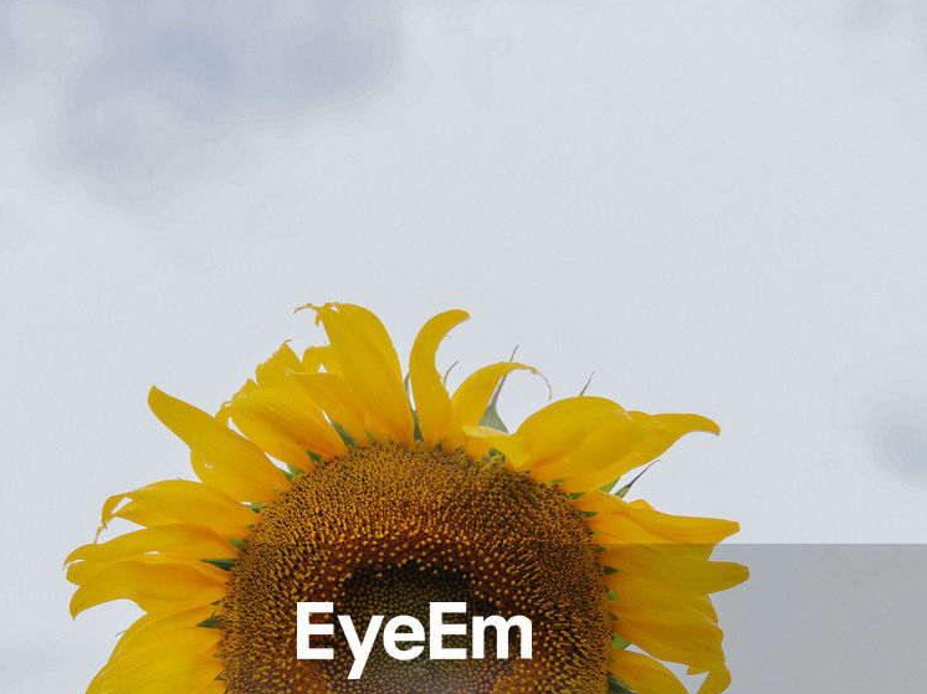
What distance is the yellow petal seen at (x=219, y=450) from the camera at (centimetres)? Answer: Roughly 73.8 cm.
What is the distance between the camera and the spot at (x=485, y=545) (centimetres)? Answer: Somewhere near 75.7 cm.
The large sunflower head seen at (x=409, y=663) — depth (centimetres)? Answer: Around 76.4 cm.
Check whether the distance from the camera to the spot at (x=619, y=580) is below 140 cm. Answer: yes
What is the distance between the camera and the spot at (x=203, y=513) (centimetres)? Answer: I'd say 74.5 cm.
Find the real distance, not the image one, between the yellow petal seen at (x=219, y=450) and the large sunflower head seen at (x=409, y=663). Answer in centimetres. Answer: About 11.1 cm apart.
